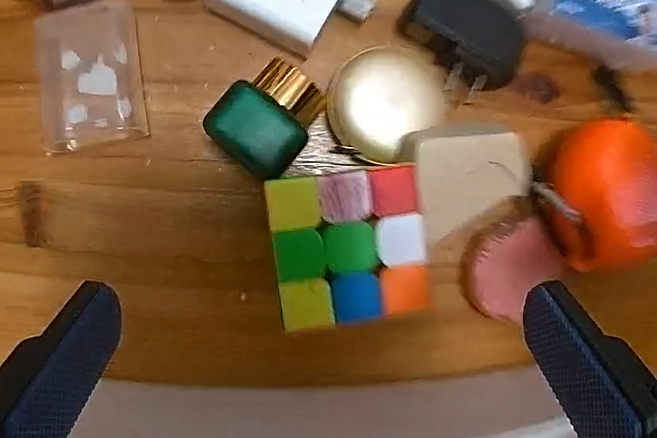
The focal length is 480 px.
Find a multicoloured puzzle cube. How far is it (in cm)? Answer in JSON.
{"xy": [348, 233], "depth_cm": 16.3}
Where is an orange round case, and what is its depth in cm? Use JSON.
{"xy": [606, 166], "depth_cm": 18.5}
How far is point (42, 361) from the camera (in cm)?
7.6
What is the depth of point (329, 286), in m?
0.16
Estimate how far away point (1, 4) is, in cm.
20.9
